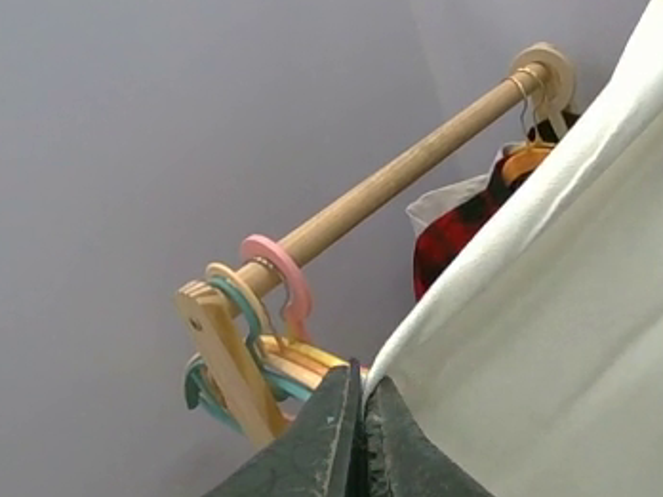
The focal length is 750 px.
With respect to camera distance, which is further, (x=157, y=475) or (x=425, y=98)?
(x=425, y=98)

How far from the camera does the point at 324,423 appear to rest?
111 mm

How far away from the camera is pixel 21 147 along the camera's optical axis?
27.39 inches

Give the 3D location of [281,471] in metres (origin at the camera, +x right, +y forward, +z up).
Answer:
(-0.006, 0.091, -0.028)

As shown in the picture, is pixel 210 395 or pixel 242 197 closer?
pixel 210 395

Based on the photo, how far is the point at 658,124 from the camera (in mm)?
180

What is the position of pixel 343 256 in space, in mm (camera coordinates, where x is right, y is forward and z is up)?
(18, 1022, -11)

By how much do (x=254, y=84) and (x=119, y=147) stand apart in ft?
0.584

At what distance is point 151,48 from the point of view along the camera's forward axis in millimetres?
771

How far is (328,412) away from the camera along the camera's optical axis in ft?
0.383

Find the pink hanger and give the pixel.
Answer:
[279,265]

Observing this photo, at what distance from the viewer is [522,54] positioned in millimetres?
858

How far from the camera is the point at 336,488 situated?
0.087 m

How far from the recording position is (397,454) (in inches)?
3.83

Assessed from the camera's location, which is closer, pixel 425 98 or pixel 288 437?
pixel 288 437

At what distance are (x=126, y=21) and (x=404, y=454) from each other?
0.732m

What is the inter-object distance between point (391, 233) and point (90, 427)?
0.507 m

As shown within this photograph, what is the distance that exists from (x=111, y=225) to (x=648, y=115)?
648mm
